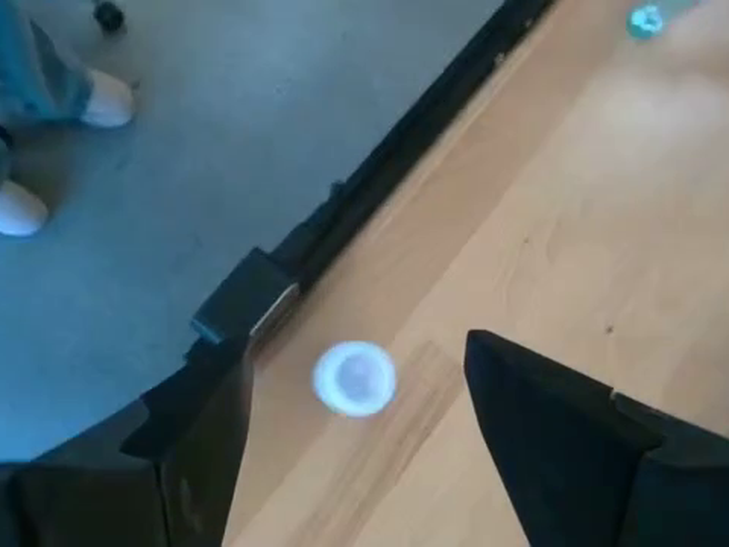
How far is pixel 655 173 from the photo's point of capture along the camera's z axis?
1.067 ft

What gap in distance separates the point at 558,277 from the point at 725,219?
0.395 ft

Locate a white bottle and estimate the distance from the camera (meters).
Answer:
(354, 377), 0.205 meters

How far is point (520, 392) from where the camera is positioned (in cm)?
8.8

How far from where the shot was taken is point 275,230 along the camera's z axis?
1089 millimetres

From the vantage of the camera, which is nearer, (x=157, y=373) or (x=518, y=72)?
(x=518, y=72)

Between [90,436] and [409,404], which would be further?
[409,404]

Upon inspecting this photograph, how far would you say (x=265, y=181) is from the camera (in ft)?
3.62

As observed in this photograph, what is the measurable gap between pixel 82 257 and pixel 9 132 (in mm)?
337

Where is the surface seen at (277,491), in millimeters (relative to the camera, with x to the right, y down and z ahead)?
(-45, 111, 249)

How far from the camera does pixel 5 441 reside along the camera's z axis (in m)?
0.93

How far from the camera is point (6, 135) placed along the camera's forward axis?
1.03m

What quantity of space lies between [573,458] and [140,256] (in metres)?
1.09

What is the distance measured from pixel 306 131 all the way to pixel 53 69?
1.763 feet

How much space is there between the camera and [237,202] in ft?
3.57

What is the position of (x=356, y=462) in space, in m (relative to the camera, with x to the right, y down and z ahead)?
(-0.005, 0.099, 0.258)

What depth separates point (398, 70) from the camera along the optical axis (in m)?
1.20

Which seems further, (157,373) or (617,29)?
(157,373)
